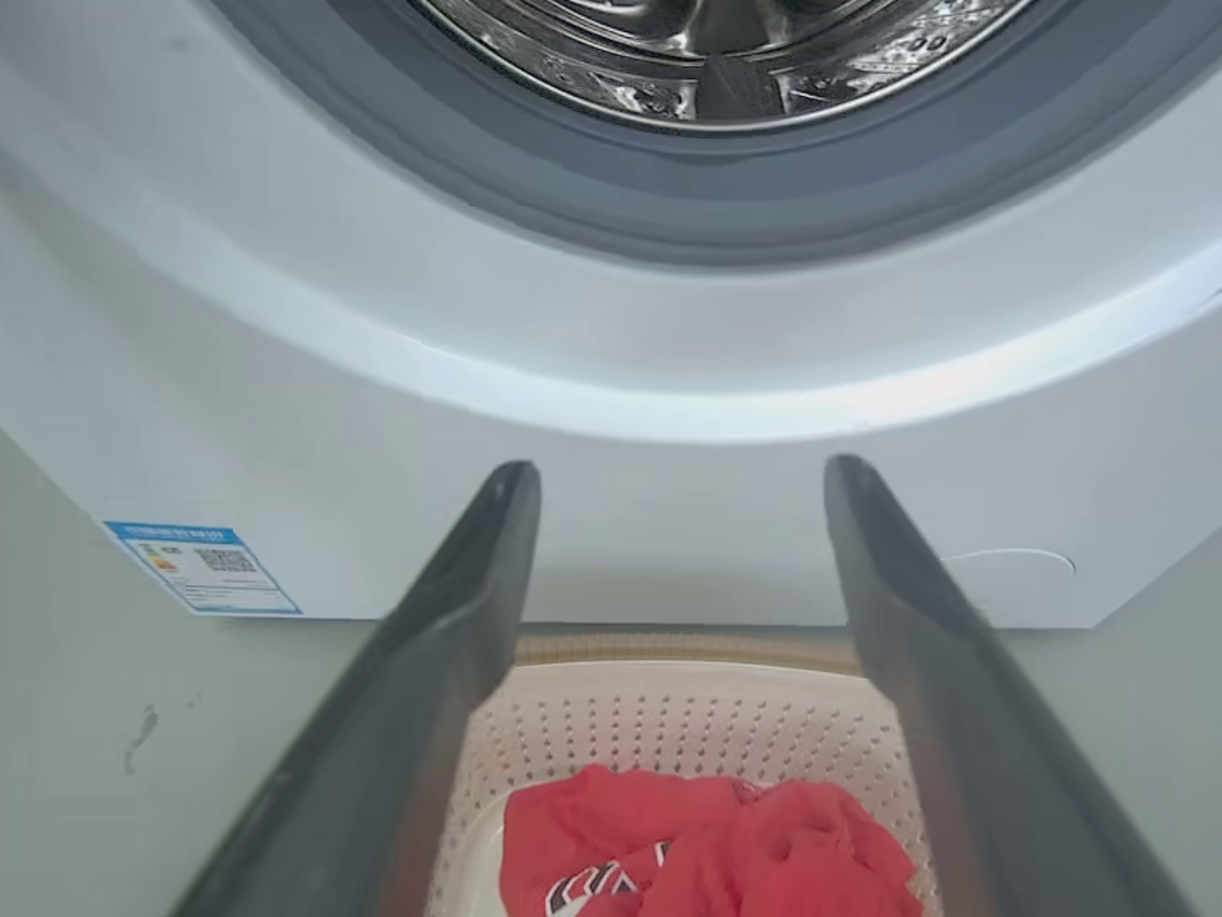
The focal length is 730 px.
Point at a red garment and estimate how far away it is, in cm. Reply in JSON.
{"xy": [740, 879], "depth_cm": 32.2}
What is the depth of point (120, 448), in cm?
32.8
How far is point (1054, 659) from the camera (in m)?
0.520
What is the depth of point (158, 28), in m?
0.208
